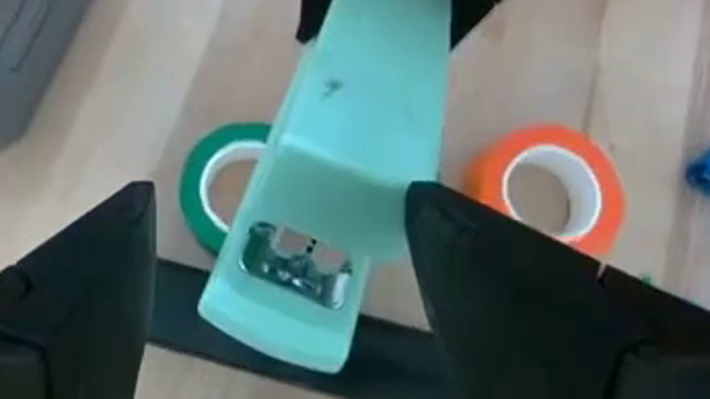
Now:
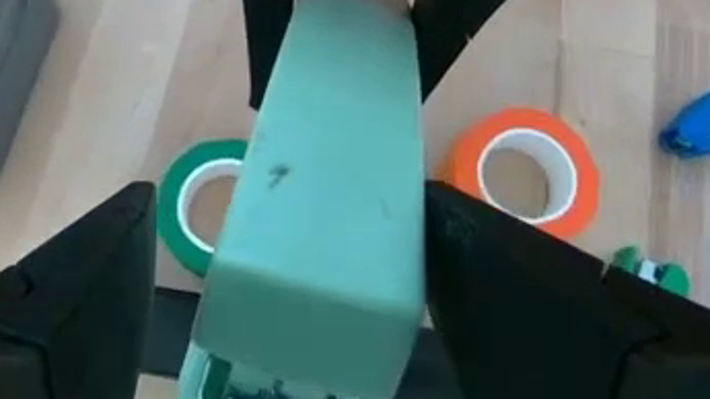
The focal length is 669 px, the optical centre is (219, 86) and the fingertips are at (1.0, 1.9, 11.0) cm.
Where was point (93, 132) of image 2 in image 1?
[123, 100]
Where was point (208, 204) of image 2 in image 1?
[229, 183]
